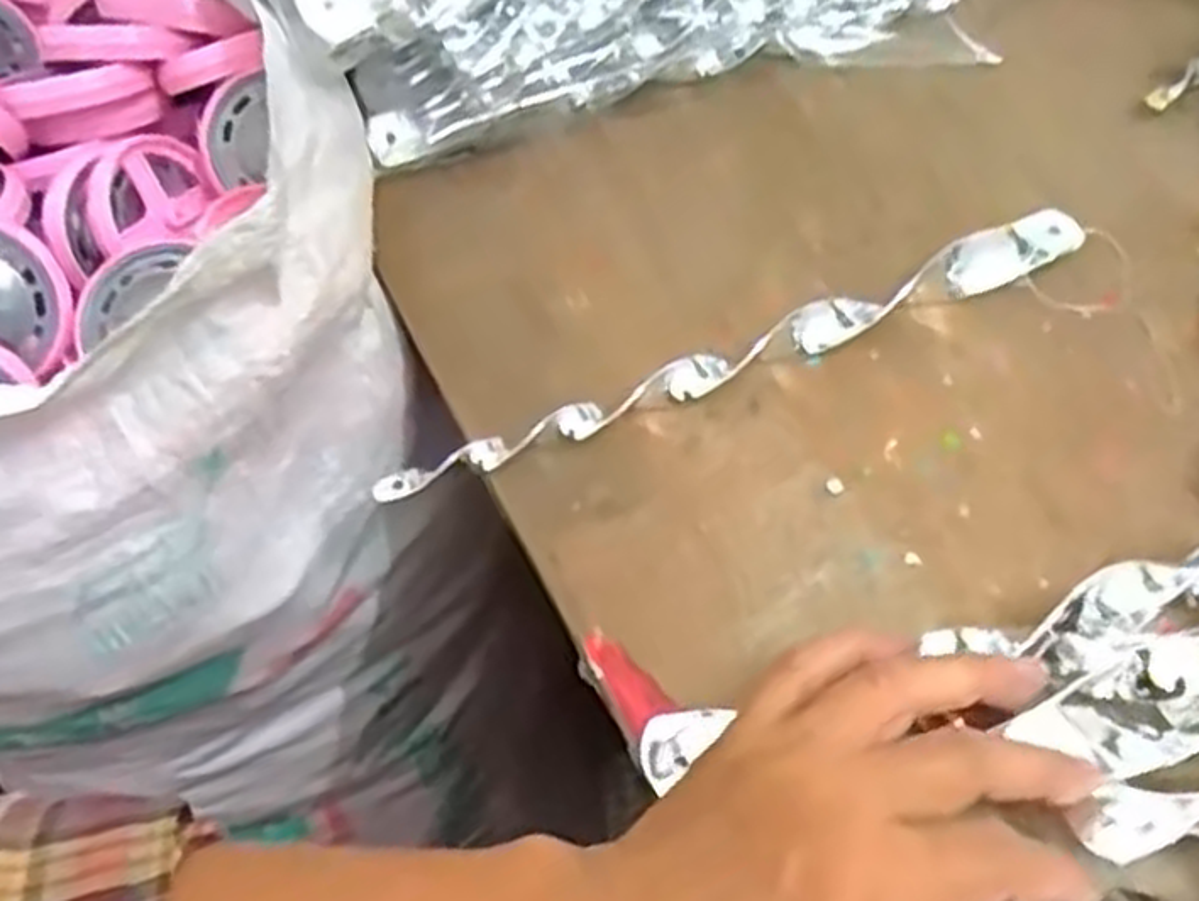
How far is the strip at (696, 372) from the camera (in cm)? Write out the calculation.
Endpoints: (379, 502), (1081, 224)
Actual size ≈ 28.7 cm
Size in pixels = √((1081 - 379)² + (502 - 224)²) = 755 px
Focal length ≈ 1150 px
Depth = focal length × actual size / size in pixels = 1150 × 28.7 / 755 = 43.7 cm
